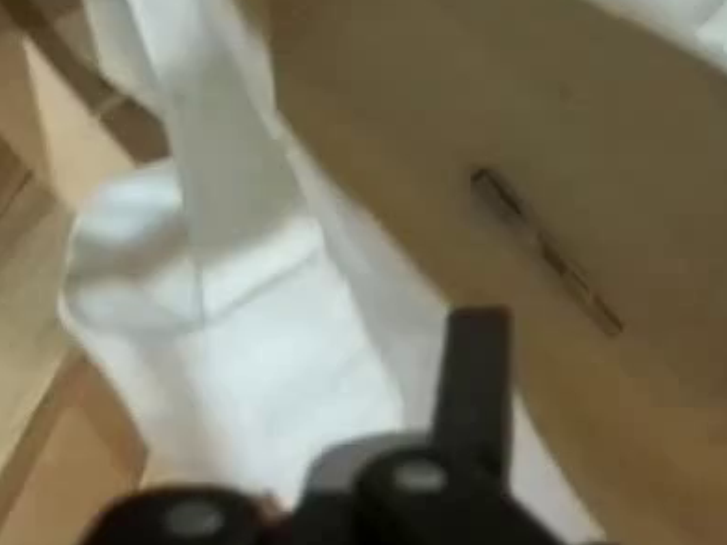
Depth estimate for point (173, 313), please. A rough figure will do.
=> 23 cm.
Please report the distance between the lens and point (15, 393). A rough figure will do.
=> Its depth is about 106 cm.
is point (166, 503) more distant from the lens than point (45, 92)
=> no
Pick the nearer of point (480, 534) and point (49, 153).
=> Looks like point (480, 534).
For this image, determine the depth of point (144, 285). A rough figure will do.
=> It's 23 cm away.
